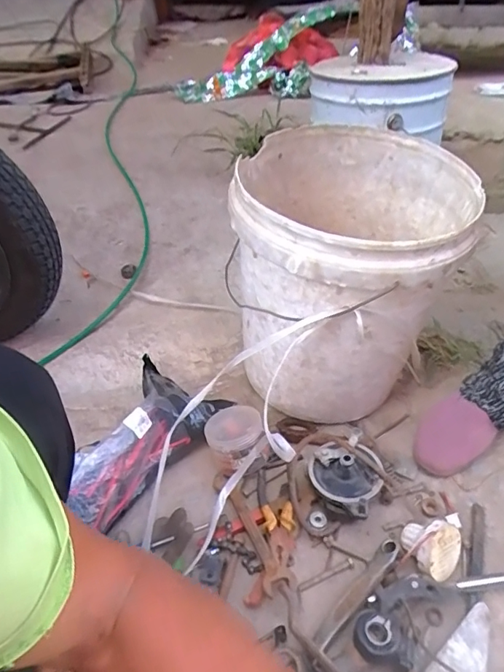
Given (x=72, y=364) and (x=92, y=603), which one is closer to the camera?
(x=92, y=603)

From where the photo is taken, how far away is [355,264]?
21.00 inches

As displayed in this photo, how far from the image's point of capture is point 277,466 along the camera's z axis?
2.413 ft

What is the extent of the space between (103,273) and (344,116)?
593mm

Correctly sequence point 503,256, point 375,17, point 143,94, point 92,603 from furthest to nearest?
point 143,94 > point 503,256 > point 375,17 > point 92,603

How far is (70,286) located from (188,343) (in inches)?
11.19

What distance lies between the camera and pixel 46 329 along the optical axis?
0.880m

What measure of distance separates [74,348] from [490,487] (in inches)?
27.71

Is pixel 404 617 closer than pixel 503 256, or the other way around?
pixel 404 617

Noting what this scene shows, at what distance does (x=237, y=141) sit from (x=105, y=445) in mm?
1023

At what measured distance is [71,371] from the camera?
836mm

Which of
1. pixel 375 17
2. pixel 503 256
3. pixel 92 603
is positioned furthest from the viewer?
pixel 503 256

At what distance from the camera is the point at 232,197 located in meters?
0.615

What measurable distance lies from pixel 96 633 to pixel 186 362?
59.0 cm

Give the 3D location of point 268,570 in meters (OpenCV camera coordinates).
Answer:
(0.020, 0.282, 0.580)

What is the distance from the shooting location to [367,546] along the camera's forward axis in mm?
640

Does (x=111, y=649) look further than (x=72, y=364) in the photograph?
No

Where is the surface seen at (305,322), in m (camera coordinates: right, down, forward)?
(0.065, -0.016, 0.585)

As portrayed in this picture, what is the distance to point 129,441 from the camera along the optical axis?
0.664m

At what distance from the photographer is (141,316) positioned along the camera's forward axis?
2.977 feet

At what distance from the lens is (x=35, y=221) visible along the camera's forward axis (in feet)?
2.190

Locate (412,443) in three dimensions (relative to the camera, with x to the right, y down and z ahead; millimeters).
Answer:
(249, 166, 745)

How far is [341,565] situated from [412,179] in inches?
22.52
